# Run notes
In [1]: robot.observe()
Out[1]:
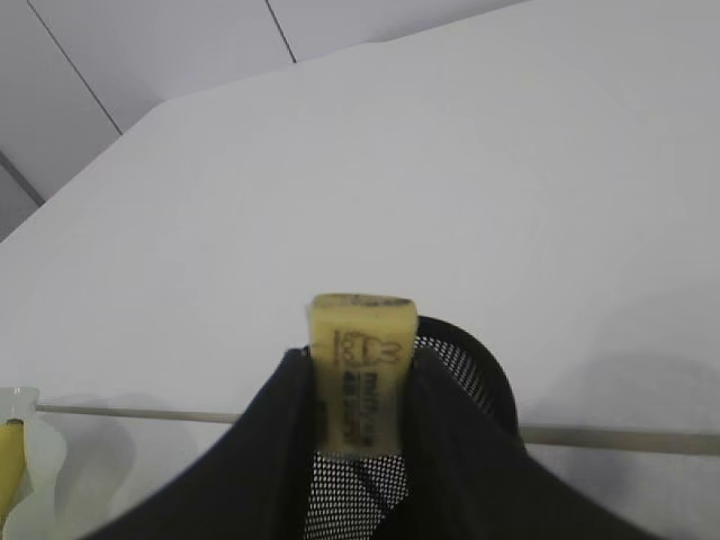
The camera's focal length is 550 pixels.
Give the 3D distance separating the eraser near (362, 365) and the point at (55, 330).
46.8 cm
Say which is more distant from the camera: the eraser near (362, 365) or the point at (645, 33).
the point at (645, 33)
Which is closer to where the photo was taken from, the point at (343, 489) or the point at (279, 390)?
the point at (279, 390)
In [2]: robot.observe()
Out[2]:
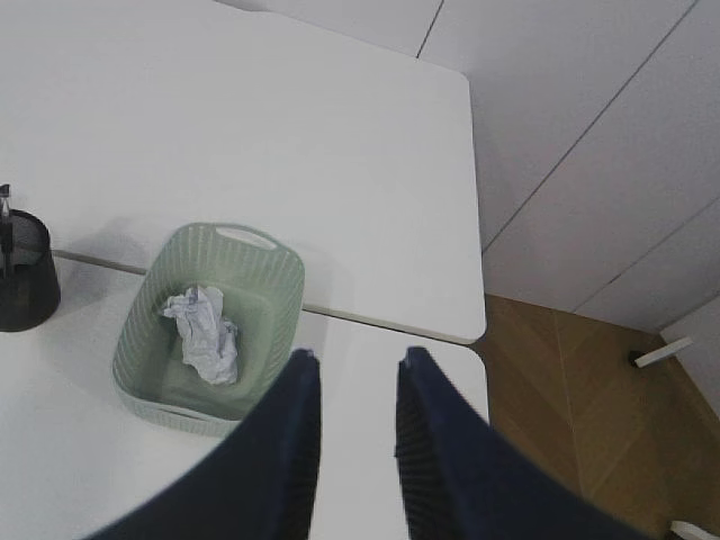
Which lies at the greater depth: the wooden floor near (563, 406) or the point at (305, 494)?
the wooden floor near (563, 406)
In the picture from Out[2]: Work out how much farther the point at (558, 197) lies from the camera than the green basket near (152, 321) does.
74.0 cm
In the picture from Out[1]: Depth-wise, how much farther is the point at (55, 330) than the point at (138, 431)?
14.4 cm
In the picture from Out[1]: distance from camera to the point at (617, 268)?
29.6 cm
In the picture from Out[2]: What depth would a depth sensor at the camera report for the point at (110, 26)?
87.9 cm
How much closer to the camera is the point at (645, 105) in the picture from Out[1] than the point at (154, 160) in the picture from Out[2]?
35.0 cm
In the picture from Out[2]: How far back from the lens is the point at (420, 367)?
10.5 cm
